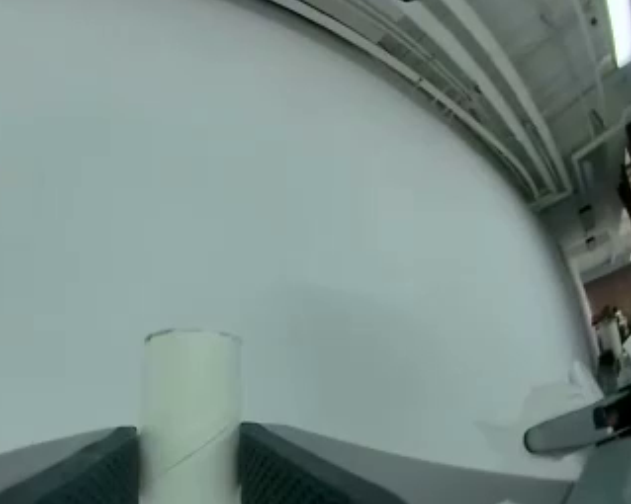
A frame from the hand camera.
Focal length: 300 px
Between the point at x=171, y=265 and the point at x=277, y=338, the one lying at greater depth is the point at x=277, y=338.
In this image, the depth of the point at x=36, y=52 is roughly 32.7 cm.
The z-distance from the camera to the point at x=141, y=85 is 44.6 cm.
